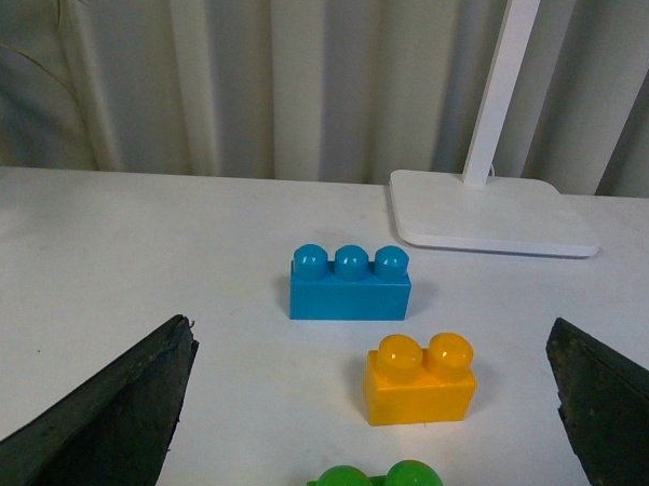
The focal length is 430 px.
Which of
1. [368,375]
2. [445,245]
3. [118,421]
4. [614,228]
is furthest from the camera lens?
[614,228]

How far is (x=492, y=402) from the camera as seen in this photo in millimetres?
293

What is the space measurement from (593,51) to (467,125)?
0.17m

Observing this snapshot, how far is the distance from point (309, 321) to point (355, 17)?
1.336ft

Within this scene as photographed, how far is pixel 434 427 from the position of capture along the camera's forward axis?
275 mm

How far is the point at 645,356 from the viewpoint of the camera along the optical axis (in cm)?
33.9

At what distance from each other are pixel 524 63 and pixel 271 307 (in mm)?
445

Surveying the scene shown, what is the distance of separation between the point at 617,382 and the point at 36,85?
72.3 cm

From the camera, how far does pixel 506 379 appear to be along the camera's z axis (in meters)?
0.31

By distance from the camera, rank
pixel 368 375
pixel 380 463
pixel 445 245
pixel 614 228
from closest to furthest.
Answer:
1. pixel 380 463
2. pixel 368 375
3. pixel 445 245
4. pixel 614 228

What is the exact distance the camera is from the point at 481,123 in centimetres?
50.8

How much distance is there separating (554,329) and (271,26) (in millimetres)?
544

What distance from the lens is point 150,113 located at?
61.6cm

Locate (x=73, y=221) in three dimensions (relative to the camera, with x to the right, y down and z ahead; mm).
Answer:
(-274, -23, 470)

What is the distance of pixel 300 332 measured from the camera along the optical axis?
0.34m

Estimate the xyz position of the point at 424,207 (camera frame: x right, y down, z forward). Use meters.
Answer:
(0.115, -0.040, 0.495)

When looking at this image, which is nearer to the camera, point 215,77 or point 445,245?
point 445,245

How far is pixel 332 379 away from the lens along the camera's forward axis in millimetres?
303

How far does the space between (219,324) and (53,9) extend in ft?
1.59

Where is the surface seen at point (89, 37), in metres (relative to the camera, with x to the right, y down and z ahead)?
(-0.289, -0.253, 0.532)

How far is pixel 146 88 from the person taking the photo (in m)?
0.59

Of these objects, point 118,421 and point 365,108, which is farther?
point 365,108

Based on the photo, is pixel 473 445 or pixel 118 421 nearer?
pixel 118 421
